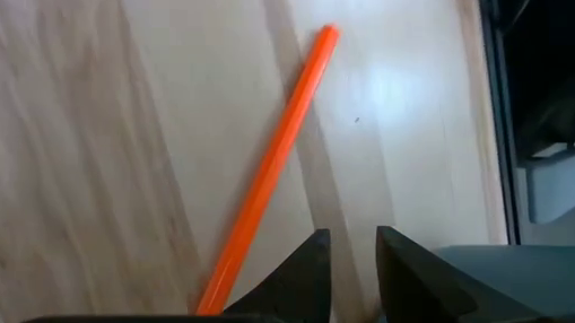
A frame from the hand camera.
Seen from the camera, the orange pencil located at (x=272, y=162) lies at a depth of 5 inches.
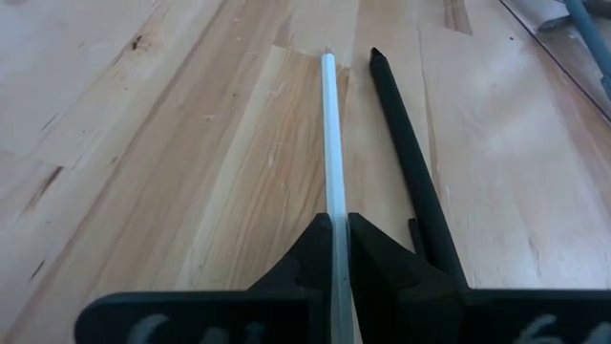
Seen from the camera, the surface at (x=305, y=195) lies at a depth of 3 inches.
